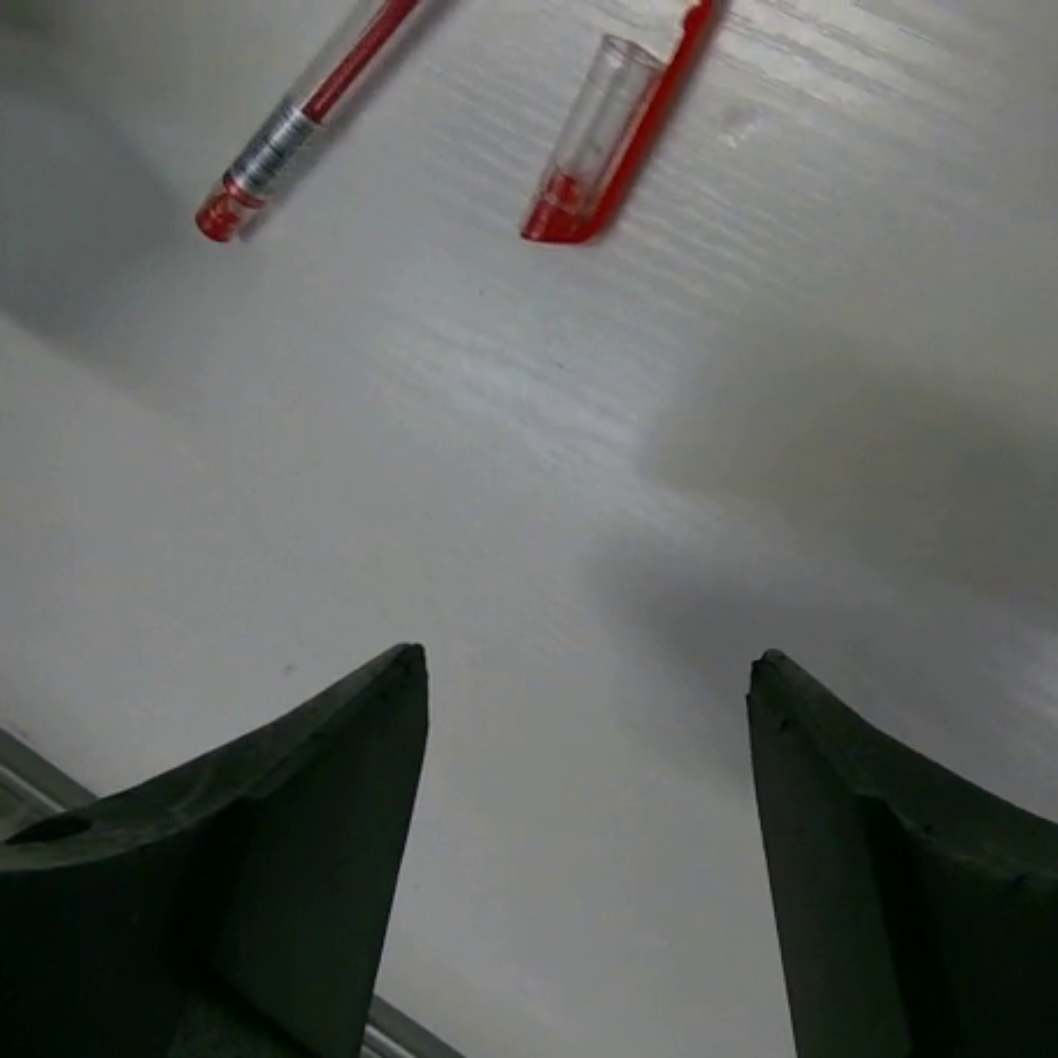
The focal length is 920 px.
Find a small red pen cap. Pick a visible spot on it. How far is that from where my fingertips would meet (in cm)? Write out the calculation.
Where the fingertips would meet: pixel (584, 668), depth ≈ 14.9 cm
Small red pen cap: pixel (617, 117), depth ≈ 15.2 cm
Ahead = object depth - fingertip depth = 15.2 - 14.9 = 0.3 cm
Right of the fingertips ≈ 0.5 cm
Down from the fingertips ≈ -9.2 cm
Total distance = √(ahead² + right² + down²) = √(0.3² + 0.5² + (-9.2)²) = 9.2 cm
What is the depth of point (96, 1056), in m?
0.062
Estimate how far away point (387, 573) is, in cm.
21.5
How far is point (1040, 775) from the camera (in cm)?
17.3
